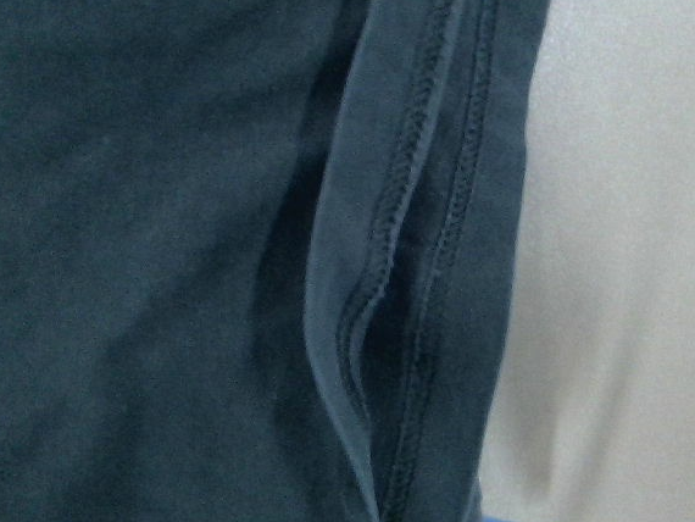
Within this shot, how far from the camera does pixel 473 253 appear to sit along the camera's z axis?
14.1cm

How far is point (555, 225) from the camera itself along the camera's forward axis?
15.6cm

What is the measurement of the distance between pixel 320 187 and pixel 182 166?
0.034 m

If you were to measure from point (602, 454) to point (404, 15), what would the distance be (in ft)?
0.442

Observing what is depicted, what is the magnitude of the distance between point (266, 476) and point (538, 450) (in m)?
0.077

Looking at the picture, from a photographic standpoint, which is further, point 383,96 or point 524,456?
point 524,456

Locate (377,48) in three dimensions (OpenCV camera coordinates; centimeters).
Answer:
(0.7, -5.2, 13.8)

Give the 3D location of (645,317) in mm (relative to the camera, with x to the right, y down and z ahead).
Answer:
(87, 16, 161)

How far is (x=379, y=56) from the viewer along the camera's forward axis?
0.138 metres

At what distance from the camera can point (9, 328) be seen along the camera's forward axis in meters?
0.139

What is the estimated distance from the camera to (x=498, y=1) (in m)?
0.144

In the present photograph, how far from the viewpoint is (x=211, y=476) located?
0.147 m

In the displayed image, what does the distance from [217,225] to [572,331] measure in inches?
4.03

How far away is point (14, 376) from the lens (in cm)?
13.9

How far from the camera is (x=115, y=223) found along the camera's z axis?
0.459 ft

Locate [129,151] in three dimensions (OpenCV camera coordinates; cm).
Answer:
(-5.3, -2.7, 13.9)

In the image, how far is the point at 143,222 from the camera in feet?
0.460

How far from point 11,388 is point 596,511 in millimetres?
163

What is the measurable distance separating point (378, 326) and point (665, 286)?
0.284 feet
